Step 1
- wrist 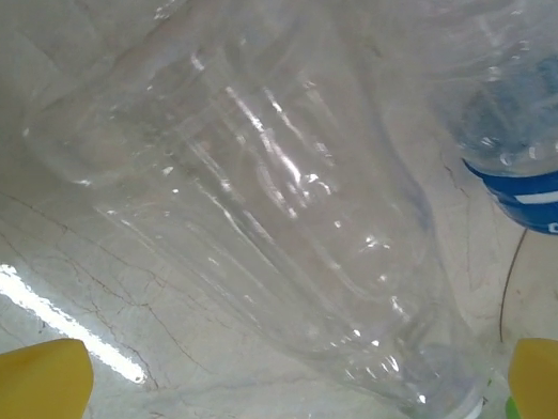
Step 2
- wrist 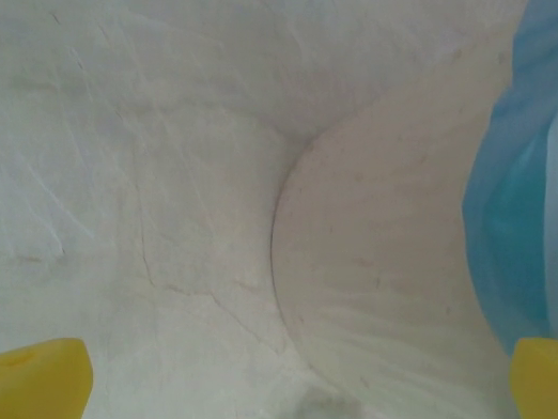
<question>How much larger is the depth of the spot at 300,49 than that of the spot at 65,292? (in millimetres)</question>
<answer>Around 86 millimetres</answer>
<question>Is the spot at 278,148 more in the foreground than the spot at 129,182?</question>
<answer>Nope</answer>
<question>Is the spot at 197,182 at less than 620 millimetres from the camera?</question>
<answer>Yep</answer>
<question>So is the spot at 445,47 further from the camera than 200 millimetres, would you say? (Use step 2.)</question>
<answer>Yep</answer>
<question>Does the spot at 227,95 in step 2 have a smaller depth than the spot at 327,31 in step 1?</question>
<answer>Nope</answer>
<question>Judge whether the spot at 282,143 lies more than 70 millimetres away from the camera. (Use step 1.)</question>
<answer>Yep</answer>
